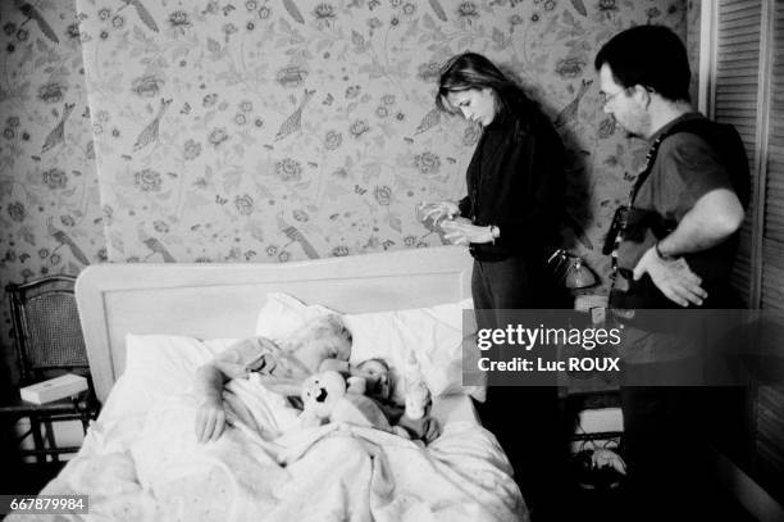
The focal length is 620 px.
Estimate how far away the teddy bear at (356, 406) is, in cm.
172.7
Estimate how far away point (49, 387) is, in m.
2.38
